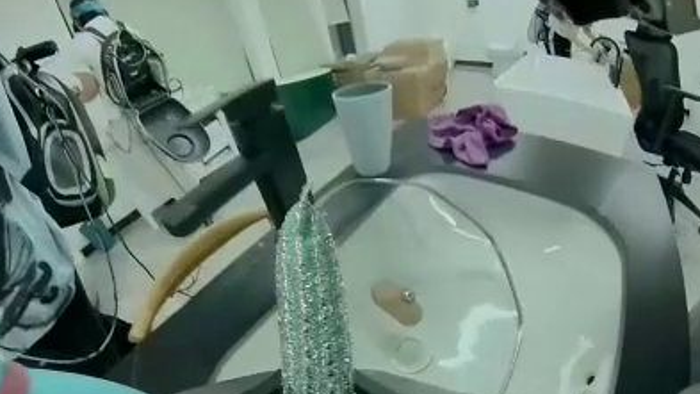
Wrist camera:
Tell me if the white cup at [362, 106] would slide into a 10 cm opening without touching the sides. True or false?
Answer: True
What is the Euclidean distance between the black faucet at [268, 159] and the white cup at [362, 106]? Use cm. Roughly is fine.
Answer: About 16 cm.
